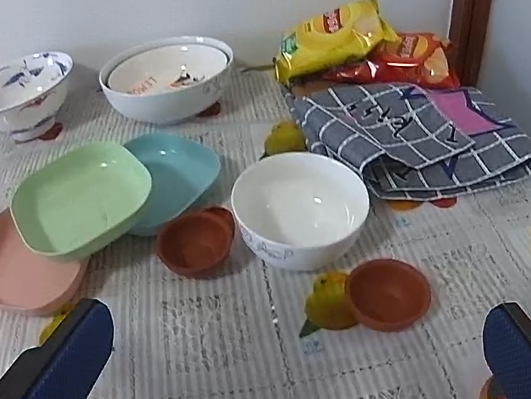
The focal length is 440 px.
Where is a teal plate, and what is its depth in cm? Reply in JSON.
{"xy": [185, 167], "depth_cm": 50.1}
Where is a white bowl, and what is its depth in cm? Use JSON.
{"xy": [299, 209], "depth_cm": 43.4}
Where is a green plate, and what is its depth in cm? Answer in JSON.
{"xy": [83, 199], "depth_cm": 41.6}
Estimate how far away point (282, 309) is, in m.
0.365
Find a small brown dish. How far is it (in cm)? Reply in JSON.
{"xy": [390, 292], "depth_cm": 36.4}
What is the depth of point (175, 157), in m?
0.510
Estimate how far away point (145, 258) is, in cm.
40.4
